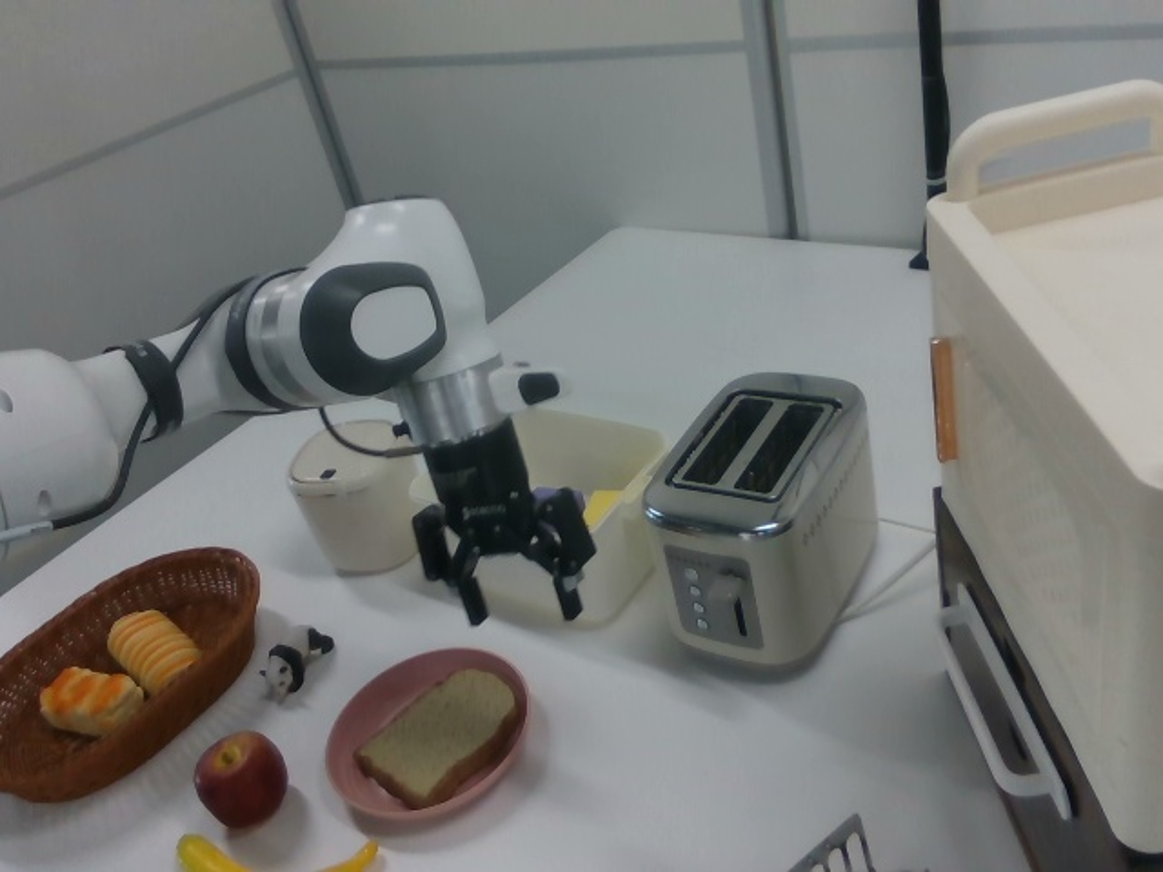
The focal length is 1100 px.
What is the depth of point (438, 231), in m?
0.791
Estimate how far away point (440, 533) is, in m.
0.897
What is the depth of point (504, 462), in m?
0.834
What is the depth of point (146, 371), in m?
0.736
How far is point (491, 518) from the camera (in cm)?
86.0
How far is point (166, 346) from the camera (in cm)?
75.5
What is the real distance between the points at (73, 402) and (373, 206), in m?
0.269
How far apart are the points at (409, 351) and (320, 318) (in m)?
0.065
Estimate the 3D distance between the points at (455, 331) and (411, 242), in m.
0.071
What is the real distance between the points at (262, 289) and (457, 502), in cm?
21.0
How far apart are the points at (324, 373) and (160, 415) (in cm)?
12.0
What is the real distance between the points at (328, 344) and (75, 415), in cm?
17.5
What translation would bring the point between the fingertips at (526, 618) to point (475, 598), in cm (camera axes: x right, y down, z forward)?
-4.3, -1.4, 1.5
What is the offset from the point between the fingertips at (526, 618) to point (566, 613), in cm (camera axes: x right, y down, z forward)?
3.3, -1.0, -3.4
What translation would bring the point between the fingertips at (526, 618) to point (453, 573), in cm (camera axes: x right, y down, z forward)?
-5.9, -3.7, 0.1
